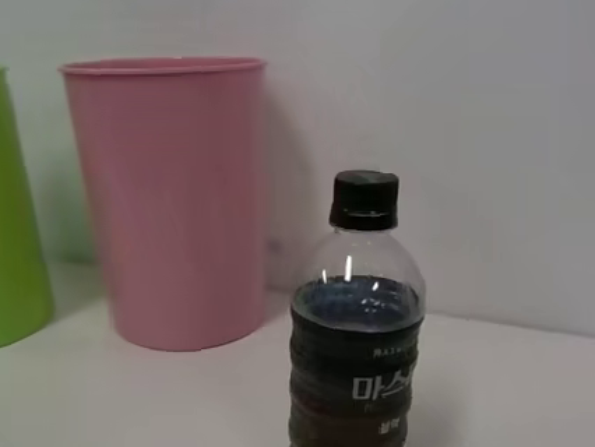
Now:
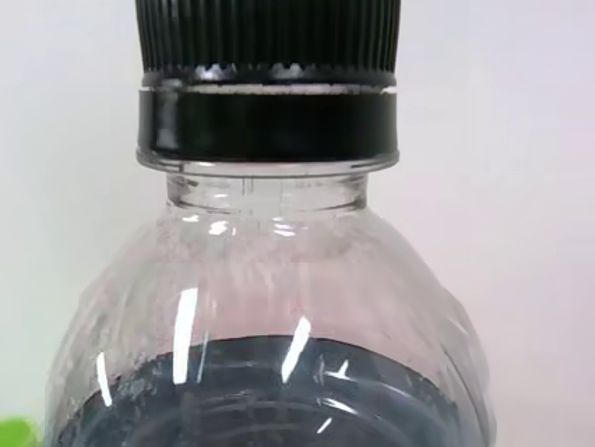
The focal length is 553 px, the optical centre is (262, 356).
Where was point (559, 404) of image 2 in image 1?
[411, 154]
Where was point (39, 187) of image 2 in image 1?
out of view
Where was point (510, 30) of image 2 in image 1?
out of view
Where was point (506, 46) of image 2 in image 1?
out of view
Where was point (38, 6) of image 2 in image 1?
out of view
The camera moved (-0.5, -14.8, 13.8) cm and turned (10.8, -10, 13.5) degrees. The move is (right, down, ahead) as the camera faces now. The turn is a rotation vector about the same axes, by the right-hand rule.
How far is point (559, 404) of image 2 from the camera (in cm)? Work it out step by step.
Match in image 1: (411, 154)
Lens distortion: small
With the camera's turn undone = (411, 154) rotated by (-10.8, 10, -13.5) degrees = (468, 217)
Disparity in y = 217 - 404 = -187 px
Pixels from centre = 217 - 356 = -139 px
Depth = (focal length · move down - pixels from centre · move ahead) / disparity = (553 · (-14.8) - (-139) · 13.8) / (-187) = (-8184.4 - (-1918.2)) / (-187) = -6266.2 / (-187) = 33.5 cm
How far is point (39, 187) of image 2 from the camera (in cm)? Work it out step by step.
Match in image 1: out of view, so can't triangulate
Depth ≈ 42.1 cm
